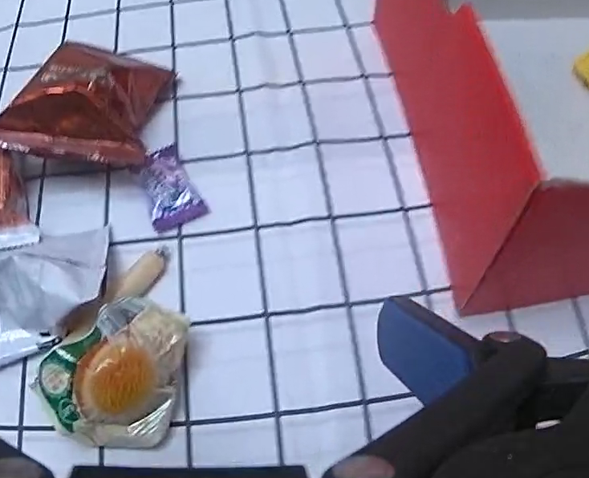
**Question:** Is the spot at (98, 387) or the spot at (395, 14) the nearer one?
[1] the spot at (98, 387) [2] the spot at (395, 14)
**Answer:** 1

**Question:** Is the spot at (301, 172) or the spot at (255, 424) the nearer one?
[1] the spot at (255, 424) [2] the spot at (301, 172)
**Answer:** 1

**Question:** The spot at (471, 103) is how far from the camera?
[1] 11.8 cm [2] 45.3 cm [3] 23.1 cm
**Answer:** 3

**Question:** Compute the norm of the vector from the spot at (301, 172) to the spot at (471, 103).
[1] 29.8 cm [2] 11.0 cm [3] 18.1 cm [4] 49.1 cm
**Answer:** 2

